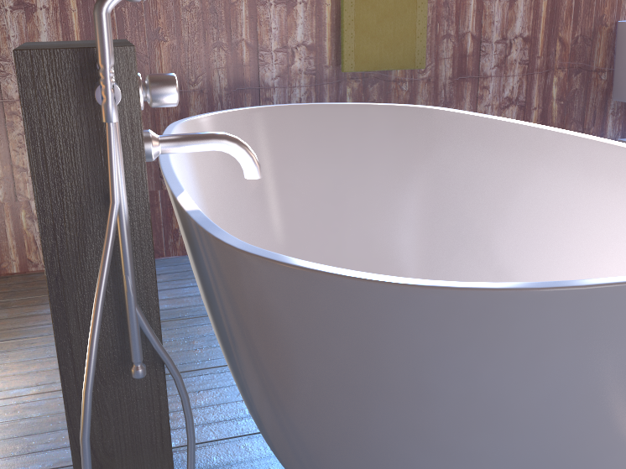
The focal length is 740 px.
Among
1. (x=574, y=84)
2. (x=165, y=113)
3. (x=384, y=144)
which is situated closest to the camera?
(x=384, y=144)

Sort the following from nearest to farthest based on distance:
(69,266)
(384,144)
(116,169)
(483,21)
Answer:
1. (116,169)
2. (69,266)
3. (384,144)
4. (483,21)

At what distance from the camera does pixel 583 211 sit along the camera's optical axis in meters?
2.02

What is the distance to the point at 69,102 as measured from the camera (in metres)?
1.22

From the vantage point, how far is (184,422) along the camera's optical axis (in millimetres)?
1894

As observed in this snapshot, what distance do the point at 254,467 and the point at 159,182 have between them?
166 centimetres

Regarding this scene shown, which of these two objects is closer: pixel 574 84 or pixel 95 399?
pixel 95 399

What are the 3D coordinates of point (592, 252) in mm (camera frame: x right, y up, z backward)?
(736, -47, -1976)

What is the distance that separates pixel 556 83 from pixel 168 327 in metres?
2.15

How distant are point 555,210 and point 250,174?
105cm

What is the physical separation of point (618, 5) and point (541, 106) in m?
0.56

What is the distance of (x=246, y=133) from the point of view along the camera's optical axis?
272 cm

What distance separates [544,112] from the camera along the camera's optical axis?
11.5ft

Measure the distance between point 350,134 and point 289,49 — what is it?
534 millimetres

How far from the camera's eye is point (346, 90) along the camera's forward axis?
321 cm

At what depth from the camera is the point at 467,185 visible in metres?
2.49

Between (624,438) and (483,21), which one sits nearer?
(624,438)

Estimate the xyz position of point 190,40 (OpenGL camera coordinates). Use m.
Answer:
(-0.48, 0.76, -2.97)

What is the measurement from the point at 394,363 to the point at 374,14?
7.35ft

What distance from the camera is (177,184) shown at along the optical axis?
159cm

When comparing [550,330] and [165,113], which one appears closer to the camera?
[550,330]

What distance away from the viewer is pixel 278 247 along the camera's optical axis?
271 cm

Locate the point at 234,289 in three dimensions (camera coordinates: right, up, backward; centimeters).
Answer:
(-13, -9, -124)
